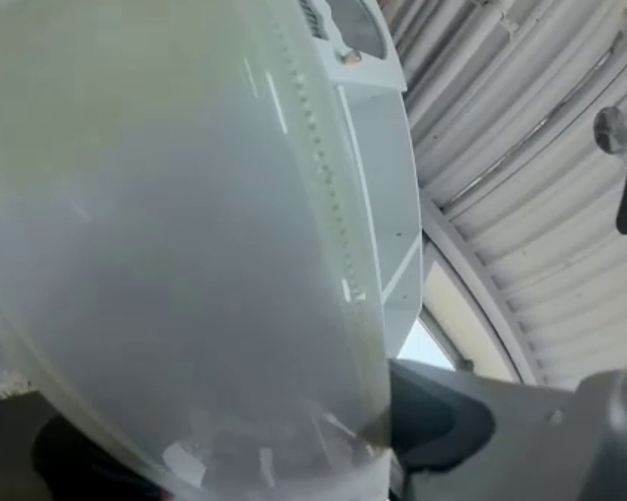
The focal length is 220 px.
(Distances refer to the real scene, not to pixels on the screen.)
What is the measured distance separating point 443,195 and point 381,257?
3.905ft

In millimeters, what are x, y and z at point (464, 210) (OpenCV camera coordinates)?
(1009, -257, 1393)

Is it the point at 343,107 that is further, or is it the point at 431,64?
the point at 431,64

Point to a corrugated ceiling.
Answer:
(534, 86)

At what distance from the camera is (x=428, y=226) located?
4.577 feet

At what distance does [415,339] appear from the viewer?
1437mm

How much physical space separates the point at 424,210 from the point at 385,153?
3.054ft

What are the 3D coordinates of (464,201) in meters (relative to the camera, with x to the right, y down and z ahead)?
(0.994, -0.309, 1.363)

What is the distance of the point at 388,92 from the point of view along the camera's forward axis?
469mm

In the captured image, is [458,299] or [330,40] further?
[458,299]

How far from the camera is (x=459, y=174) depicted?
130.5 cm

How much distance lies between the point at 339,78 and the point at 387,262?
0.411 m

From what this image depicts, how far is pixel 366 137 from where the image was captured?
0.577m

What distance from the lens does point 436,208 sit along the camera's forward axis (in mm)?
1444

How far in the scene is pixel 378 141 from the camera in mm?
567

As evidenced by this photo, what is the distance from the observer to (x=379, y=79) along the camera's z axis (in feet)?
1.150

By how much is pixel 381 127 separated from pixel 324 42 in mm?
358

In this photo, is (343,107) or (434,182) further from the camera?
(434,182)
